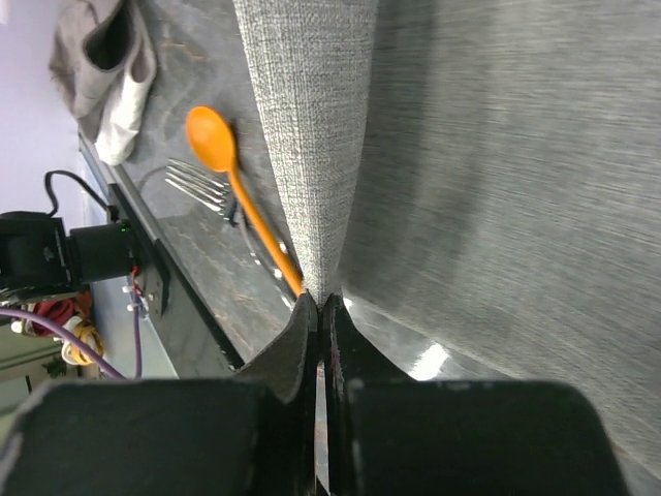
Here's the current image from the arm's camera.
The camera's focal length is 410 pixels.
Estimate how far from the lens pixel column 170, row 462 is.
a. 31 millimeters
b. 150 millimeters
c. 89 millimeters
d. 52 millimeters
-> a
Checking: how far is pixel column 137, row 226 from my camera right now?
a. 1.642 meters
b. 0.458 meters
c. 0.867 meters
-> b
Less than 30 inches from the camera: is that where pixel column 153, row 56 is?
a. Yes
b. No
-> a
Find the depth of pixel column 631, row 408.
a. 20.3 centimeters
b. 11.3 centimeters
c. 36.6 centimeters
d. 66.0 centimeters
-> b
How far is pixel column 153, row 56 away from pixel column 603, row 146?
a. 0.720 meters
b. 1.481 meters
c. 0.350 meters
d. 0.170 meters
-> c
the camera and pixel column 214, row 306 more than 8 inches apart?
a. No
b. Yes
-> b
